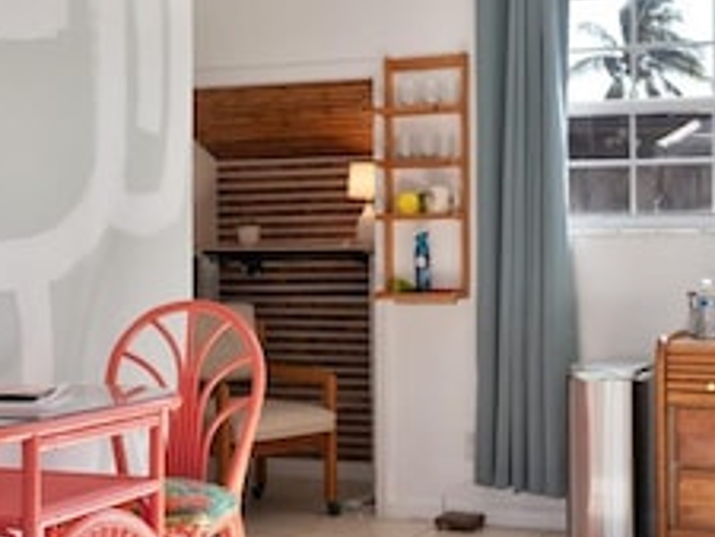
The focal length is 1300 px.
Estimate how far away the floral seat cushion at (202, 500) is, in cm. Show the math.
Opposite edges: (165, 503), (240, 503)
Real size ≈ 19.2 cm
Apparent size = 240 - 165 = 75 px
Distance = focal length · real size / apparent size = 1300 · 19.2 / 75 = 332.8 cm
